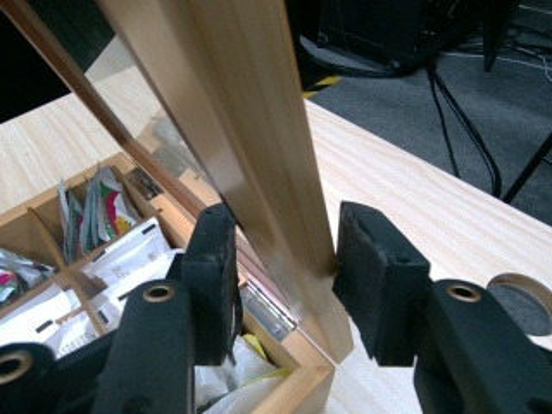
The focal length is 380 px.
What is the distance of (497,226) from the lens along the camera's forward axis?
332mm

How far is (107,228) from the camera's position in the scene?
9.75 inches

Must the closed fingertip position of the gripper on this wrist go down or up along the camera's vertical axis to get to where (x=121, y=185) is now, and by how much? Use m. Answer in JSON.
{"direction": "up", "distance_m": 0.024}

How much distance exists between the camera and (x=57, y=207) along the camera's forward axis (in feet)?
0.881

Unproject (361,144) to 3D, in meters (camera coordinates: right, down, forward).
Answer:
(0.091, -0.068, 0.410)

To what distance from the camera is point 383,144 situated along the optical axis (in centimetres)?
40.9

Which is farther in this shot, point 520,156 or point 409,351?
point 520,156

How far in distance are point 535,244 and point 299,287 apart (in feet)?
1.001

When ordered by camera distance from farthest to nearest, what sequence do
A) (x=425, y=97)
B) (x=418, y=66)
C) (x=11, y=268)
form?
(x=418, y=66), (x=425, y=97), (x=11, y=268)

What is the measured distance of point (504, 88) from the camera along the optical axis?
1.573 metres

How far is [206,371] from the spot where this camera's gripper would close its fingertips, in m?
0.112

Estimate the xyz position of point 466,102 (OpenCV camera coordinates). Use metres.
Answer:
(0.751, -0.413, 1.519)

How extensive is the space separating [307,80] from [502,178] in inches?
33.91

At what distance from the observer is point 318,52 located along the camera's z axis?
5.724 feet

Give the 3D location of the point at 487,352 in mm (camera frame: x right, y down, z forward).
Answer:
(30, 21, 55)

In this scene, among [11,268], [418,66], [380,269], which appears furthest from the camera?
[418,66]

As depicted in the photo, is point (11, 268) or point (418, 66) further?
point (418, 66)

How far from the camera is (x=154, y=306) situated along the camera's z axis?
0.063 m

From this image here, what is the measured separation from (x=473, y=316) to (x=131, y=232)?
21.8cm

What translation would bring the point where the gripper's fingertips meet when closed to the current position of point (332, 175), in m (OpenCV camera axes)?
(0.053, -0.038, 0.266)

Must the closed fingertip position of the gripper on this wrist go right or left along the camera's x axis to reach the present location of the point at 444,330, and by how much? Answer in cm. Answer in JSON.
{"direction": "right", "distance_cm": 2.5}

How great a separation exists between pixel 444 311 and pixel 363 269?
0.072ft

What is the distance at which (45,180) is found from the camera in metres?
0.387

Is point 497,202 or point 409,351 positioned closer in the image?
point 409,351

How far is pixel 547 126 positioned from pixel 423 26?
59.6 cm

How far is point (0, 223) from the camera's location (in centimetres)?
25.0
